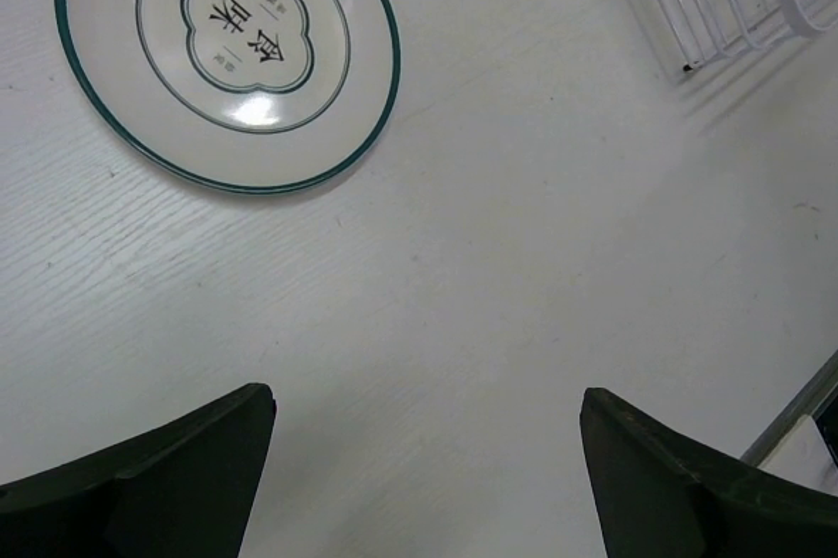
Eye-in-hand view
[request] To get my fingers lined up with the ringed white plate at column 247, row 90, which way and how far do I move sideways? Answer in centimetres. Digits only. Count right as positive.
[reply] -11.1
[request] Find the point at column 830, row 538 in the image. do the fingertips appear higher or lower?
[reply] higher
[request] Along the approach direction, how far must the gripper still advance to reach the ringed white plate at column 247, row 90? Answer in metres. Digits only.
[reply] 0.235
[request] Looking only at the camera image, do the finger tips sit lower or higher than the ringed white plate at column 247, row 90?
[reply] lower
